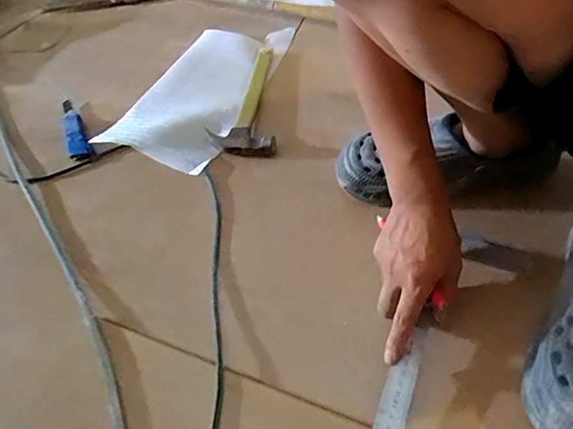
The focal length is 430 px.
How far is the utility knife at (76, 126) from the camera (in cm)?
75.3
